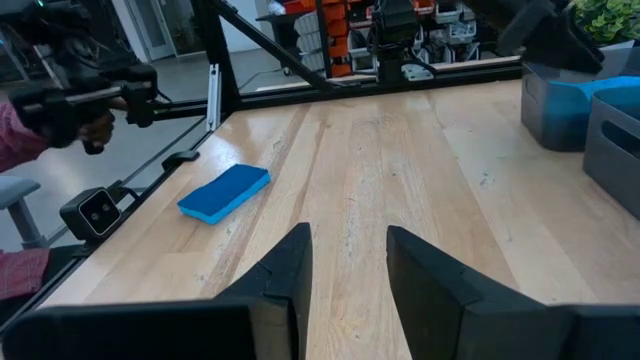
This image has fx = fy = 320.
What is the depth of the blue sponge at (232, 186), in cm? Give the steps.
Actual size ≈ 11.3 cm
Edge pixels: (191, 216), (259, 168)
Apparent size = √((259 − 191)² + (216 − 168)²) = 83 px
Distance from the camera = focal length × actual size ÷ apparent size = 320 × 11.3 ÷ 83 = 43.6 cm
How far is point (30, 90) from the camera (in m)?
0.362
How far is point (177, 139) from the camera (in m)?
2.951
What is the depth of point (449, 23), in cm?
197.6
